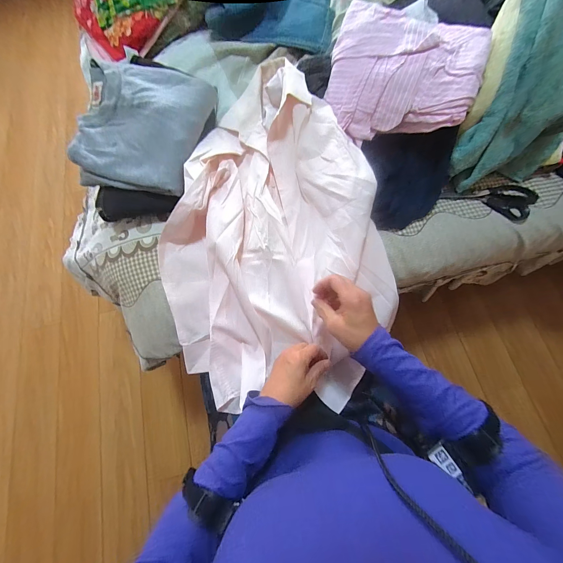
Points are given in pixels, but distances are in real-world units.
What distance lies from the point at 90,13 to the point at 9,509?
1465 mm

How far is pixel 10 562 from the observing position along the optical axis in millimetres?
878

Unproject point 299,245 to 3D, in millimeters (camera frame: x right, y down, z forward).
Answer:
(37, -72, 538)

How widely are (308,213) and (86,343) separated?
944 millimetres

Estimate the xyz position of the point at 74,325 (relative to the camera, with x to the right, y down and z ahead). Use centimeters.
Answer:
(-75.4, 16.0, 101.2)

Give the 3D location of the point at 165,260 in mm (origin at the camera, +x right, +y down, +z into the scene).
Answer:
(-220, -41, 521)

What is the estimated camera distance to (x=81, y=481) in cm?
89.0

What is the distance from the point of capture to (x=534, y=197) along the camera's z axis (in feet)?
1.832

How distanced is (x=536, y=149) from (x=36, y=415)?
158.8 centimetres

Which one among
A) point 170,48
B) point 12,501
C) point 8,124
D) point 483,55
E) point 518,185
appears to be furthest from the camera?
point 8,124

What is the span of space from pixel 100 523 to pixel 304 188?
1146mm

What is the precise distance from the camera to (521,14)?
16.91 inches

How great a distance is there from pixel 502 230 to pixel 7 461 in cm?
156.7

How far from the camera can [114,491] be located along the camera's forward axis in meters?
0.879

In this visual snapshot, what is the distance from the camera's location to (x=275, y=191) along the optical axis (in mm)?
573

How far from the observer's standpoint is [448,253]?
560 mm

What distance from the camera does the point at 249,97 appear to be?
612mm

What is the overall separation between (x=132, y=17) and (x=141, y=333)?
0.733 meters

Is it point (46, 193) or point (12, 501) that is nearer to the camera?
point (12, 501)

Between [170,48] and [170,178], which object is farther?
[170,48]

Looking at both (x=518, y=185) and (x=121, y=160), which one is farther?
(x=518, y=185)

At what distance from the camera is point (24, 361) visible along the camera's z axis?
0.977 metres

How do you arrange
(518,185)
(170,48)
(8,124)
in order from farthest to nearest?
(8,124)
(170,48)
(518,185)
